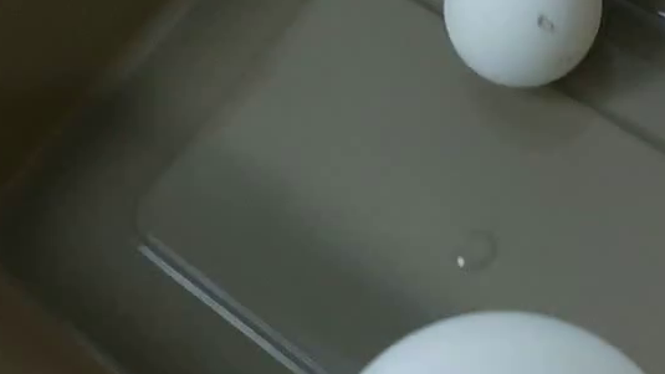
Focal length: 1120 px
(1) what depth is the spot at (517, 198) at
Answer in inches.
Solution: 11.2
(2) If I'm looking through this camera, how far away is the spot at (418, 62) (inches)?
Solution: 12.2
(3) I want to know how far the spot at (136, 29) is from the camera. Answer in inches.
Solution: 13.1
(4) How much distance separates the camera from the spot at (394, 100) (inches)?
Solution: 12.1
(5) How much more remote from the camera is the spot at (564, 281) than the spot at (477, 337) (inches)?
Solution: 6.3
